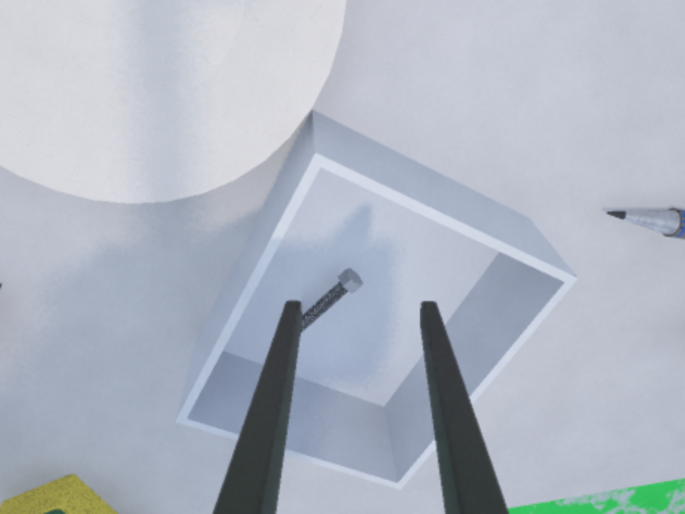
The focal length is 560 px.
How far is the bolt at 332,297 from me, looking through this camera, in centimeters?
Approx. 31.3 cm
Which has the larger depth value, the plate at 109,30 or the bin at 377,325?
The bin
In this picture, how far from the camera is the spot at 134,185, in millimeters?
Approx. 265 mm
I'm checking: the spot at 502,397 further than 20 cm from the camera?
Yes
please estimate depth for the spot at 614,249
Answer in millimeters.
Approx. 326 mm
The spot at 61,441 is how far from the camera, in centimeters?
Approx. 37.2 cm
